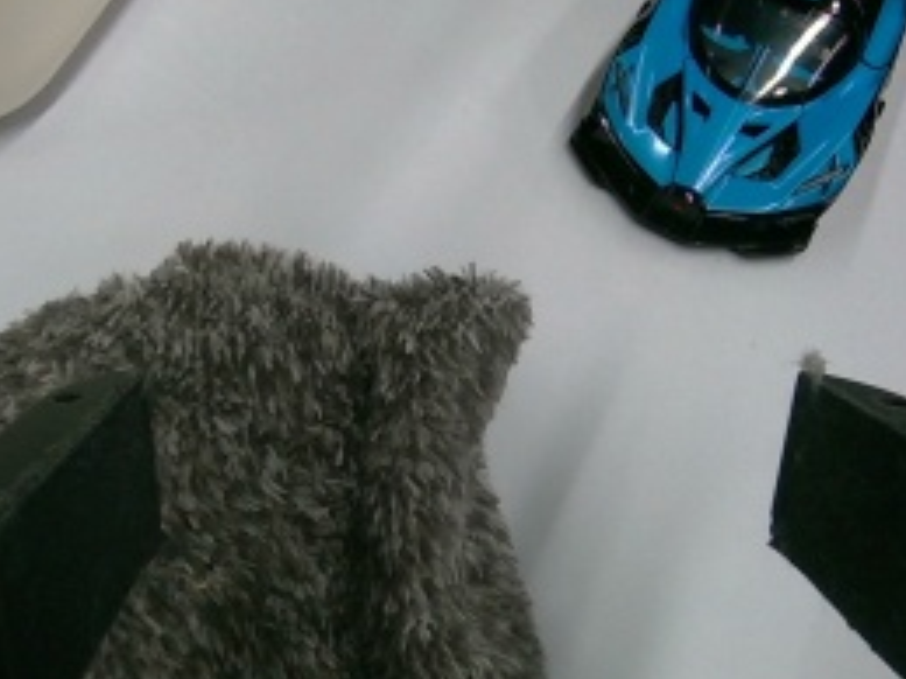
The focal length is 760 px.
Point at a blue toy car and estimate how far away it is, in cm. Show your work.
Position in the image: (725, 127)
Endpoints: (645, 9), (875, 118)
Apparent size = sqrt((875 - 645)^2 + (118 - 9)^2) = 255 px
True size ≈ 6.6 cm
Depth = focal length * true size / apparent size = 760 * 6.6 / 255 = 19.7 cm
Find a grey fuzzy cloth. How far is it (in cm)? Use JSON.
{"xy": [320, 649], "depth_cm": 13.0}
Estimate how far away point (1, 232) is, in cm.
19.4
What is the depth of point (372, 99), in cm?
21.7
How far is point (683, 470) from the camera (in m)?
0.175
